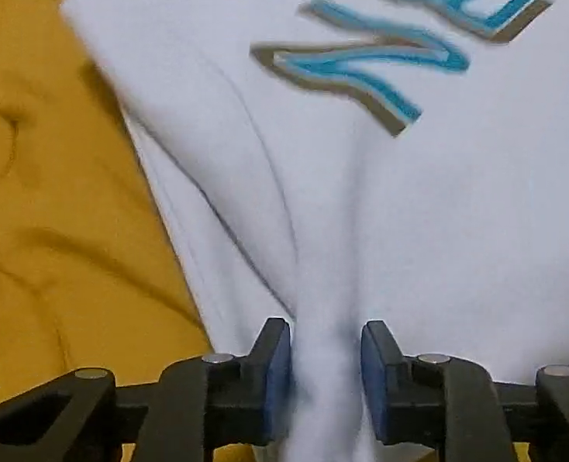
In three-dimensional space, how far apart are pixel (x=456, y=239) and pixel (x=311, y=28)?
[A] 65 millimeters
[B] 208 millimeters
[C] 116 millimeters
C

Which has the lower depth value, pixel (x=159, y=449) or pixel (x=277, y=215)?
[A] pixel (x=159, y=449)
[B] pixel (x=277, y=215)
A

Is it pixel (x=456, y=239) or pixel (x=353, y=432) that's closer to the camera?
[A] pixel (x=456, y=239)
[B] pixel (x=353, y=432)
B

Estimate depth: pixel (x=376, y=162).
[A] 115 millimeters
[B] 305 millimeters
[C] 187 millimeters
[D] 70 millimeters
C

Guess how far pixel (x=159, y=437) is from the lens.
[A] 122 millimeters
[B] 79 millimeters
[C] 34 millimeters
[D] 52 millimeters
B

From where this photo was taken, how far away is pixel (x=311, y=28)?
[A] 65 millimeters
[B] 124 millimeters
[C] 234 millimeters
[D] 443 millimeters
C

